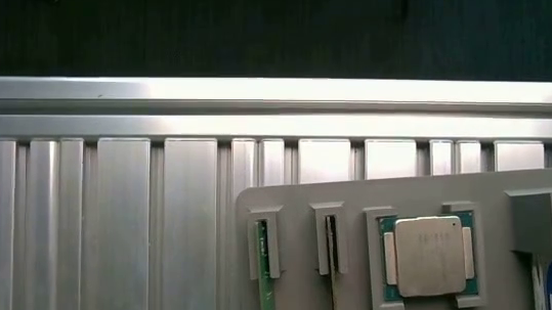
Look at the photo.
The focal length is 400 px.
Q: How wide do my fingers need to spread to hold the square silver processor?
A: approximately 0.04 meters
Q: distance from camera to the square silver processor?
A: approximately 0.22 meters
